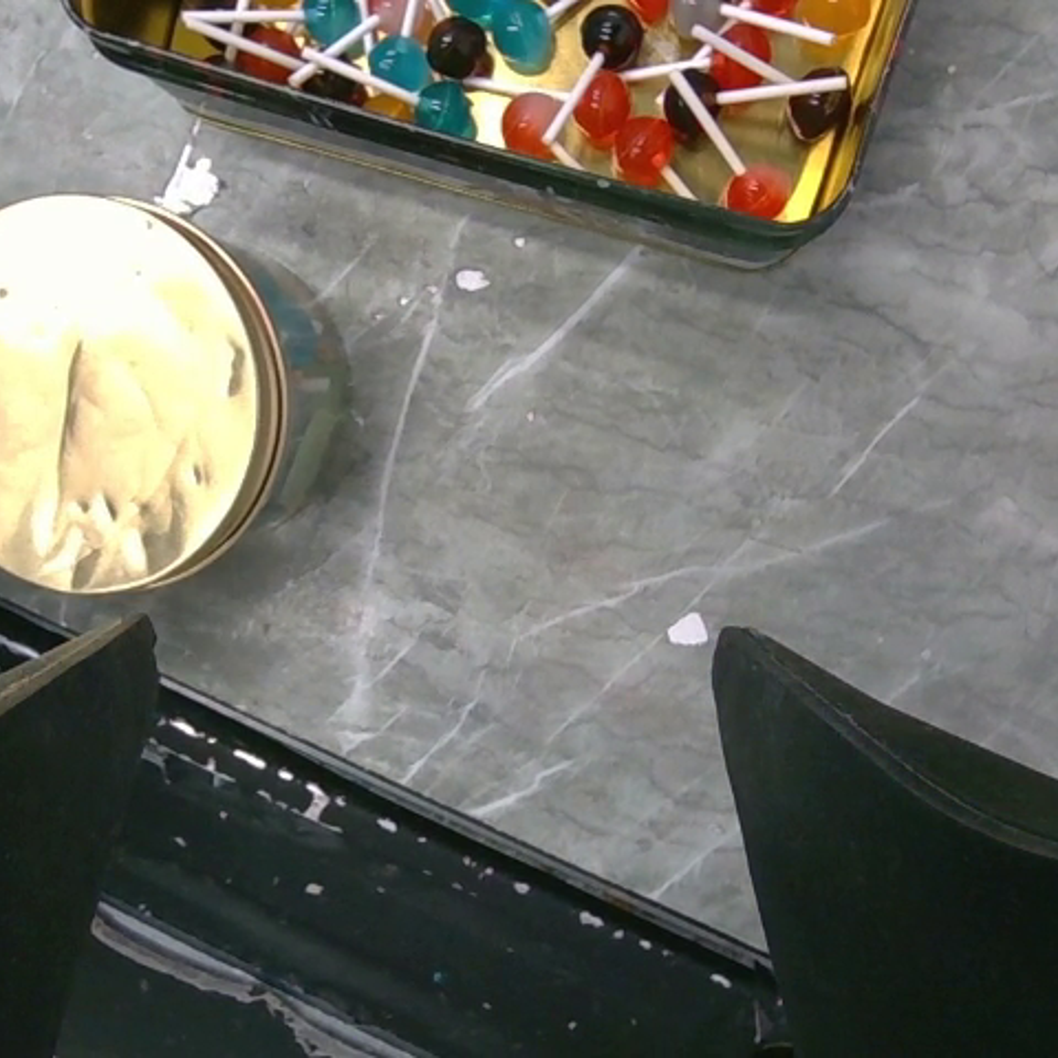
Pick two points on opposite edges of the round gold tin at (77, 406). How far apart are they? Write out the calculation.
Actual size ≈ 8.3 cm
Endpoints: (11, 575), (155, 210)
Size in pixels = √((155 − 11)² + (575 − 210)²) = 392 px
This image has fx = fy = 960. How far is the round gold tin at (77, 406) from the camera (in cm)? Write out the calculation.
Distance = focal length × actual size / size in pixels = 960 × 8.3 / 392 = 20.3 cm
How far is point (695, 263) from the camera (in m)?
0.238
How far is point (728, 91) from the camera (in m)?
0.216
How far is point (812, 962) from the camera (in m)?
0.106
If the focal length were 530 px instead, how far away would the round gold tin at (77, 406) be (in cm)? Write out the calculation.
Distance = focal length × actual size / size in pixels = 530 × 8.3 / 392 = 11.2 cm
